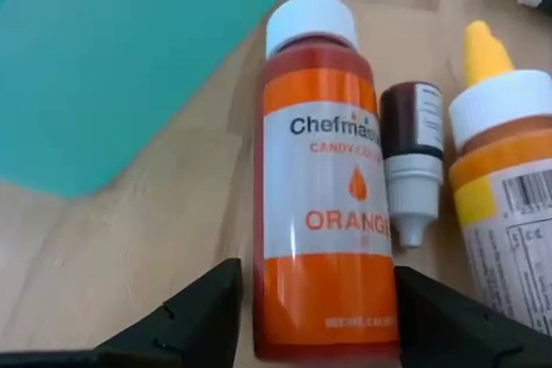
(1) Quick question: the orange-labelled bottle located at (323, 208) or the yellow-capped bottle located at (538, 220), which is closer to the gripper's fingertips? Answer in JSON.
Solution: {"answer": "orange-labelled bottle"}
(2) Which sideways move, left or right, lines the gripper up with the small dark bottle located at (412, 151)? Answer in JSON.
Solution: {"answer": "right"}
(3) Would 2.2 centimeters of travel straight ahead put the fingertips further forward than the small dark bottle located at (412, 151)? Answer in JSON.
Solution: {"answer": true}
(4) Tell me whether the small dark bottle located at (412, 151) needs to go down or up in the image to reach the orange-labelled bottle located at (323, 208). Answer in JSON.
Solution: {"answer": "down"}
